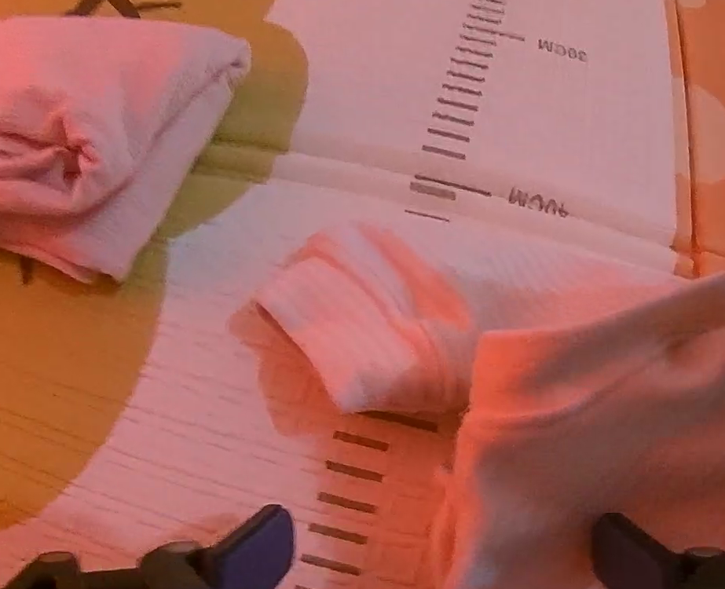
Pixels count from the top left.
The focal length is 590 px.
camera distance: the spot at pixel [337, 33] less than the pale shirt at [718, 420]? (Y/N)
N
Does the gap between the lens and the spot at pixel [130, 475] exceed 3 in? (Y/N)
Y
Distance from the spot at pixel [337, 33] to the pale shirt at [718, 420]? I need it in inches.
10.3
